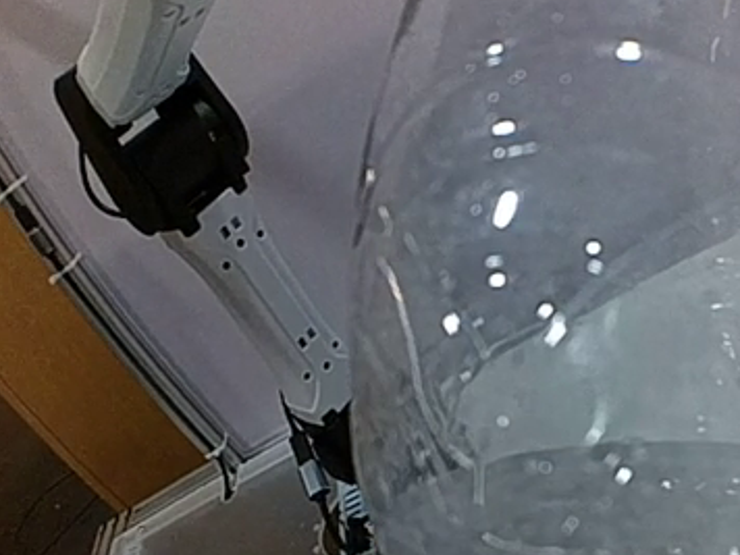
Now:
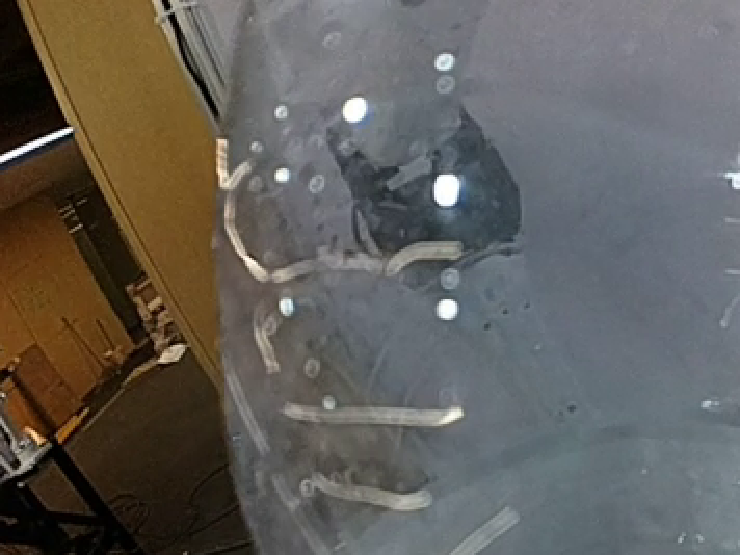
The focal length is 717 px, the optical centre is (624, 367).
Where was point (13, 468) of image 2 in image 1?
out of view
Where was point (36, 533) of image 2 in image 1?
out of view
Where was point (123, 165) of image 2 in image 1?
out of view
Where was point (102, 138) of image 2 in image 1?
out of view
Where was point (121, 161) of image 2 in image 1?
out of view
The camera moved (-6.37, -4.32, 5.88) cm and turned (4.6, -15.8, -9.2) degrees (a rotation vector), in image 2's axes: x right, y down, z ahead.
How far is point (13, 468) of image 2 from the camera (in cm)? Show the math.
Match in image 1: out of view, so can't triangulate
Depth by eye ~ 253.7 cm
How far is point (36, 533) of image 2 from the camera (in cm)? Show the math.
Match in image 1: out of view, so can't triangulate
Depth by eye ~ 291.6 cm
